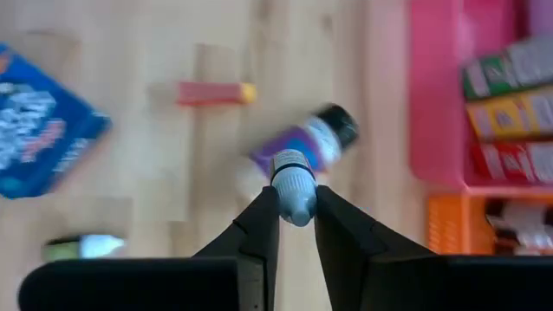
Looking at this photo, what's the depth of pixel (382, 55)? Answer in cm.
30.7
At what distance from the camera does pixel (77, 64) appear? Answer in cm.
21.8
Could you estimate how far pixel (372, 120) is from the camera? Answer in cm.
29.9
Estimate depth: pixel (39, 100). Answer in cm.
17.8
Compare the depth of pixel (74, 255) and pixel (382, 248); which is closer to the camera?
pixel (382, 248)
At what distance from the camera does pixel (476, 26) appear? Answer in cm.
35.2
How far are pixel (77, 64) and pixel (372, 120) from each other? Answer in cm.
27.2
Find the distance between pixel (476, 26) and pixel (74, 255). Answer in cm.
48.4
